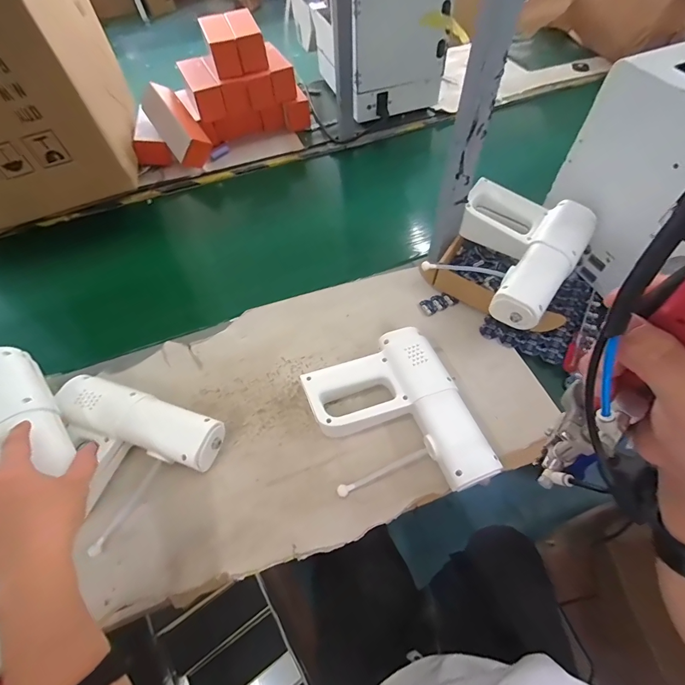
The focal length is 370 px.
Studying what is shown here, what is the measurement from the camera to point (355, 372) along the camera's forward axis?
490mm

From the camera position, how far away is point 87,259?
754 millimetres

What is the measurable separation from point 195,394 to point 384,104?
30.35 inches

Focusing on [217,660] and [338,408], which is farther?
[217,660]

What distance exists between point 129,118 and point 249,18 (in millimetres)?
345

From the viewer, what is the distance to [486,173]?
141.6cm

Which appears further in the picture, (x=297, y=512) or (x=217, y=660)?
(x=217, y=660)

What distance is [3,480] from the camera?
32.1cm

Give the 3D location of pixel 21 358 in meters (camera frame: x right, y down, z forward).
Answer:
(-0.393, 0.019, 0.451)

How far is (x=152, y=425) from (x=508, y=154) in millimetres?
1454

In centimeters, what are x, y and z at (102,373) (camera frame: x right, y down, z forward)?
(-35.9, 4.7, 54.9)

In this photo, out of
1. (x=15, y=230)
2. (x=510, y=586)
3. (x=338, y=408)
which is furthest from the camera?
(x=15, y=230)

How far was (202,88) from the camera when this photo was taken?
30.54 inches

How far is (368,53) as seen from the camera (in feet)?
2.590

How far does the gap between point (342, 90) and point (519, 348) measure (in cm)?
64.1

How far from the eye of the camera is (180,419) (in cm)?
45.8

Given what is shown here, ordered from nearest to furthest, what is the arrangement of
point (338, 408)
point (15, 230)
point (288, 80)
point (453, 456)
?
point (453, 456)
point (338, 408)
point (15, 230)
point (288, 80)

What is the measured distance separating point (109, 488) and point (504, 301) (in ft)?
1.853

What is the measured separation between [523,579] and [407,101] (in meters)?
1.022

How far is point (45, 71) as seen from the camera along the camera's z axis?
1.842 ft

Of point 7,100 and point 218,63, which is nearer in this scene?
point 7,100

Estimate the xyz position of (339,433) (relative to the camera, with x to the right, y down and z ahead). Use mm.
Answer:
(-4, 121, 491)

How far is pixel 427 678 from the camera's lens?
16.84 inches
